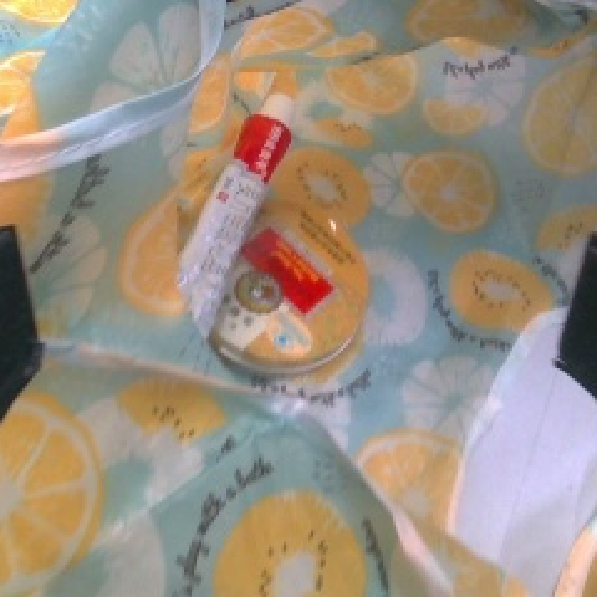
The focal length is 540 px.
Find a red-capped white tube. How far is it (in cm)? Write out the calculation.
Location: (230, 212)
Edges: (206, 199), (252, 219)
Size in the image = √((252 - 206)² + (219 - 199)²) = 50 px
Real size ≈ 1.8 cm
Distance = focal length × real size / size in the image = 540 × 1.8 / 50 = 19.4 cm
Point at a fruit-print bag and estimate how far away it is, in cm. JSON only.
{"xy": [429, 187], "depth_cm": 26.8}
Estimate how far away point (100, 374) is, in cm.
14.8
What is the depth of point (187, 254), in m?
0.183
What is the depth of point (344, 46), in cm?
20.8
